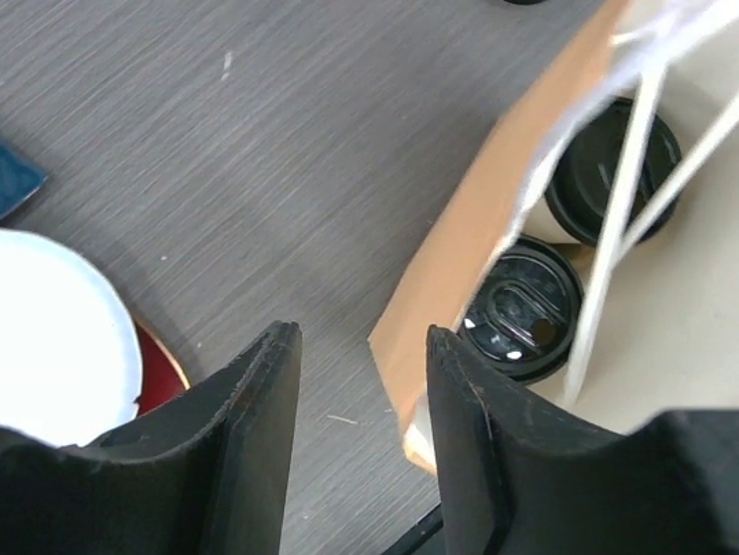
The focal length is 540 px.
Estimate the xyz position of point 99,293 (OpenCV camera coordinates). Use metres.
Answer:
(-0.187, 0.011, 0.374)

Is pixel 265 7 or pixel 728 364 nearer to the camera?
pixel 728 364

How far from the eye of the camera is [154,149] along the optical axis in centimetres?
41.9

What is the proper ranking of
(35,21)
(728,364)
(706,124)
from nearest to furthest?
1. (728,364)
2. (706,124)
3. (35,21)

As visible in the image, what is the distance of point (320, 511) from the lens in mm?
421

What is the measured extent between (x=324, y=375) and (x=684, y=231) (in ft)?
0.872

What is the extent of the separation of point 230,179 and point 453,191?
0.177 meters

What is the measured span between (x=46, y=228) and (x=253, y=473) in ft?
1.322

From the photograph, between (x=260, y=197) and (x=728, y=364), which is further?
(x=260, y=197)

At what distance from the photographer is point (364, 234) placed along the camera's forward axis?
42.5cm

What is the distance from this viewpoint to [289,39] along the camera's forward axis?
1.394 ft

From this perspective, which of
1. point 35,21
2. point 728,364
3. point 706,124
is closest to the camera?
point 728,364

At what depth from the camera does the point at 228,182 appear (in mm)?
421

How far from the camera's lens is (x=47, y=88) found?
417 millimetres

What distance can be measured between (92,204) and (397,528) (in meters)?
0.347

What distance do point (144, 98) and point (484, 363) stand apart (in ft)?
1.313

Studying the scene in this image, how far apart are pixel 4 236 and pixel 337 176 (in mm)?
239

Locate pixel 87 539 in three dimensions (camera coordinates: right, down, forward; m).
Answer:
(-0.024, 0.022, 0.045)

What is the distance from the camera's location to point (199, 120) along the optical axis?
1.381 feet

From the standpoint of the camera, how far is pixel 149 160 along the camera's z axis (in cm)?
41.9

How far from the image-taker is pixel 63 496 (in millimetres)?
42

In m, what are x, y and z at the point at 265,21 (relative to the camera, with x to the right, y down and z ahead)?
(-0.083, -0.204, 0.424)
